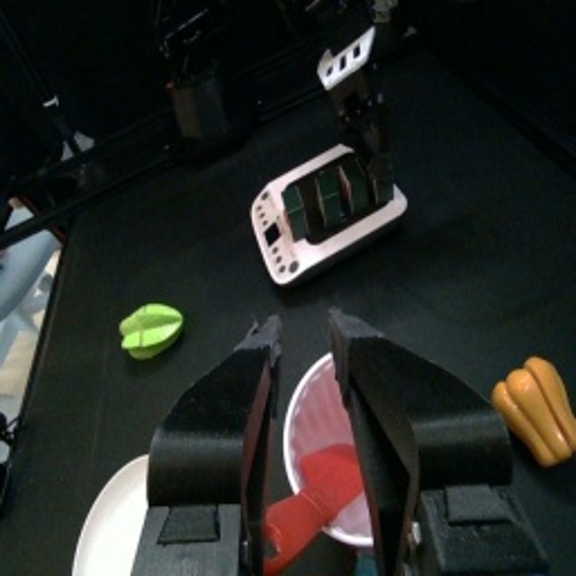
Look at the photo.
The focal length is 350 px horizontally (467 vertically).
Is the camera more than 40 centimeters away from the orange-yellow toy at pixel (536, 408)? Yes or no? No.
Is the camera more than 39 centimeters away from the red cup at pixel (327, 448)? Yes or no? No.
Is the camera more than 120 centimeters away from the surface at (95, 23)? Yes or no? No.
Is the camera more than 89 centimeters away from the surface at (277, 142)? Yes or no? No.
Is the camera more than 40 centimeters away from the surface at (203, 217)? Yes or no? Yes.
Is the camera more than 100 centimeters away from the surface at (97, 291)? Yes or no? No.
